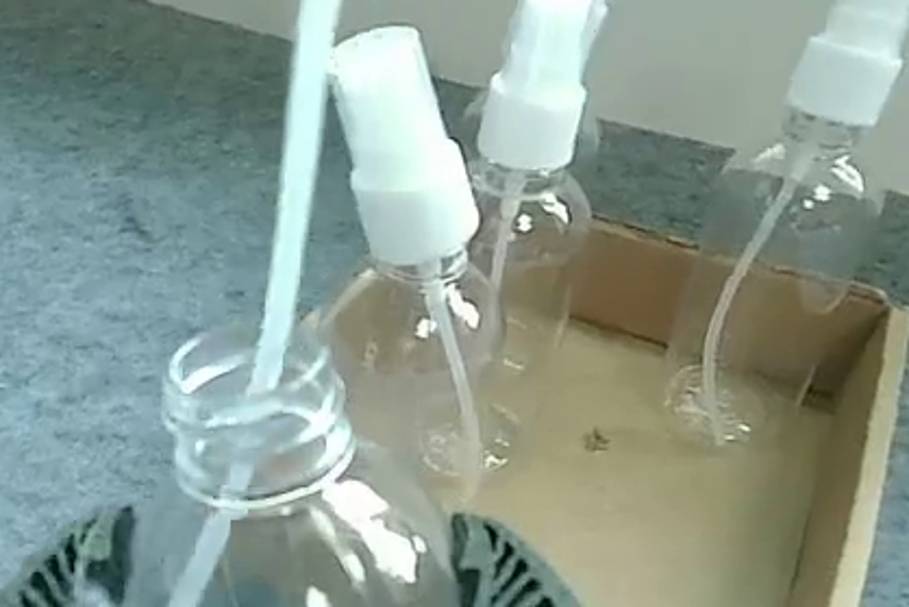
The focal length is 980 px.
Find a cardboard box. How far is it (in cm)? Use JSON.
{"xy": [718, 562], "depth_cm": 26.9}
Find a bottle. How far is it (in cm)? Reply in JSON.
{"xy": [794, 205], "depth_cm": 25.6}
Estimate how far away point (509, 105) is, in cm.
22.4
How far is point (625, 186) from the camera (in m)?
0.42
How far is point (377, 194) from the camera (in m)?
0.19
